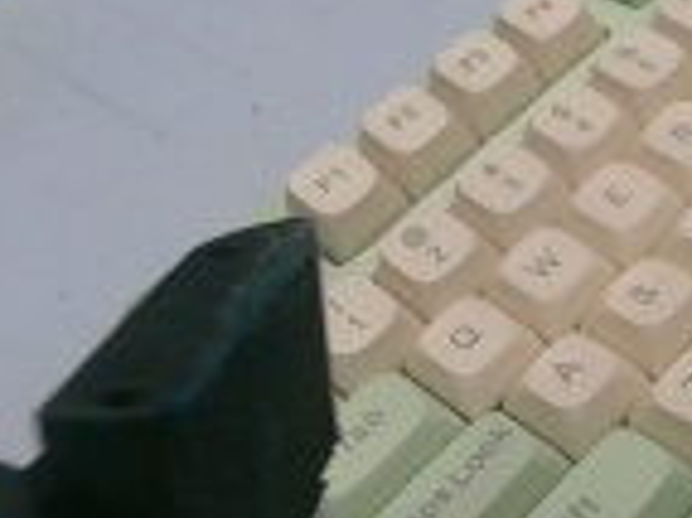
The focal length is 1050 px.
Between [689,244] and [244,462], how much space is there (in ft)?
0.340

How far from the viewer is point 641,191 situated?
0.180 m

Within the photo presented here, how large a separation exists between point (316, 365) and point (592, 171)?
9.9 cm

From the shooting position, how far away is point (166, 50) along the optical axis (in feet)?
1.132

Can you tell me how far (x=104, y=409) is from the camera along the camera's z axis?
0.081m

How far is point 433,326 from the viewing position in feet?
0.575

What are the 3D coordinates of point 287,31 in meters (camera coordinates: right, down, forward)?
(-0.015, -0.066, 0.327)

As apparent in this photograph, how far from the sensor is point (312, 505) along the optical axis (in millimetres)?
103

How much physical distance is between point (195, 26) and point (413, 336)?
0.648ft

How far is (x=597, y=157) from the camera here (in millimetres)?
190

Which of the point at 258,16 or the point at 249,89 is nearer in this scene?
the point at 249,89

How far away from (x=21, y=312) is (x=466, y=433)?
15.2cm

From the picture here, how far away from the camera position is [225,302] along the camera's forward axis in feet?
0.315

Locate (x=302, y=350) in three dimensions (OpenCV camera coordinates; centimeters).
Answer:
(-0.4, 0.9, 10.4)

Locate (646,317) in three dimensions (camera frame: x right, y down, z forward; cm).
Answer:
(4.7, 0.9, 16.0)

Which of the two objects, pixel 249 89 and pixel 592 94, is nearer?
pixel 592 94

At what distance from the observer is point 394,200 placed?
0.663 feet

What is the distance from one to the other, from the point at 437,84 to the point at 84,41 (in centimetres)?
18.8

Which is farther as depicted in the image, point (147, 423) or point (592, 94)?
point (592, 94)

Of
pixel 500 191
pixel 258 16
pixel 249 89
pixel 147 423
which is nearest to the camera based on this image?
pixel 147 423

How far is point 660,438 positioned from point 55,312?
16.9 cm

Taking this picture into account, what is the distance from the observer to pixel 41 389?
255mm

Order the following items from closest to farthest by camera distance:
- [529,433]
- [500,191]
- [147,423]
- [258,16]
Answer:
[147,423]
[529,433]
[500,191]
[258,16]
